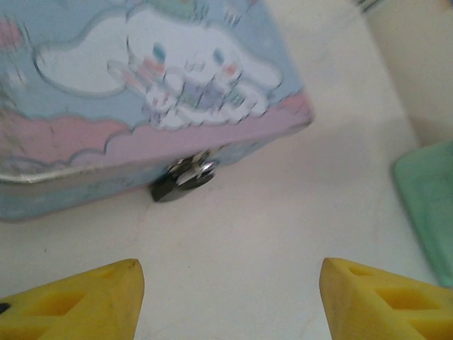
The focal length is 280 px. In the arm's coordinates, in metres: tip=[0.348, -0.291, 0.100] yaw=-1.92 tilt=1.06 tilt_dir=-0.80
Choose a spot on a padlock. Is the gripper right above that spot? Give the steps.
Padlock: at (182, 177)
Going straight down, the gripper lands at: (139, 286)
Gap right in the picture ≈ 0.003 m
Gap up in the picture ≈ 0.053 m
Picture right, in the arm's axes = (cos(yaw), sin(yaw)) = (cos(-1.92), sin(-1.92)) = (-0.342, -0.940)
Picture up, in the arm's axes = (-sin(yaw), cos(yaw)) = (0.940, -0.342)
Move = gap right * picture right + gap up * picture up = 0.003 * (-0.342, -0.940) + 0.053 * (0.940, -0.342) = (0.049, -0.021) m
Goal = tip + move = (0.348, -0.291) + (0.049, -0.021) = (0.397, -0.312) m
Distance to move = sqrt(0.049^2 + (-0.021)^2) = 0.053 m
Lined up (within 0.02 m)? 0.053 >= 0.02, so no
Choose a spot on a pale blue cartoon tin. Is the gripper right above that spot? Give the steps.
Pale blue cartoon tin: at (141, 92)
Going straight down, the gripper lands at: (139, 286)
Gap right in the picture ≈ -0.037 m
Gap up in the picture ≈ 0.065 m
Picture right, in the arm's axes = (cos(yaw), sin(yaw)) = (cos(-1.92), sin(-1.92)) = (-0.342, -0.940)
Picture up, in the arm's axes = (-sin(yaw), cos(yaw)) = (0.940, -0.342)
Move = gap right * picture right + gap up * picture up = -0.037 * (-0.342, -0.940) + 0.065 * (0.940, -0.342) = (0.074, 0.013) m
Goal = tip + move = (0.348, -0.291) + (0.074, 0.013) = (0.422, -0.278) m
Distance to move = sqrt(0.074^2 + 0.013^2) = 0.075 m
Lined up (within 0.02 m)? 0.075 >= 0.02, so no
